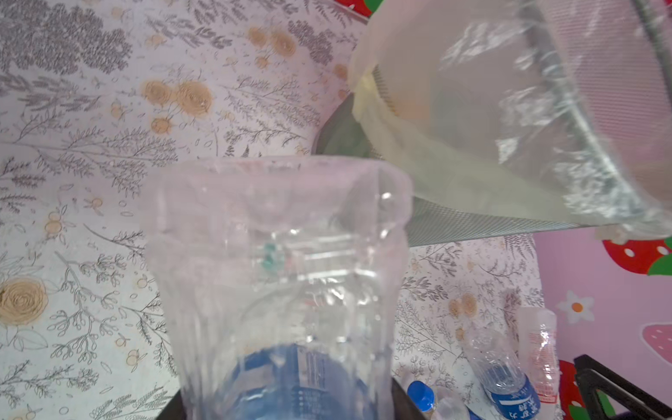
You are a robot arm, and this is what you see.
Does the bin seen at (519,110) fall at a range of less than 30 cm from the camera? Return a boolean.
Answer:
true
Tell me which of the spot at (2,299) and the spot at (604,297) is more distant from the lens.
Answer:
the spot at (604,297)
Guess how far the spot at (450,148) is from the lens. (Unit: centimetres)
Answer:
20 cm
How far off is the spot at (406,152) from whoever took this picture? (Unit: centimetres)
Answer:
23 cm
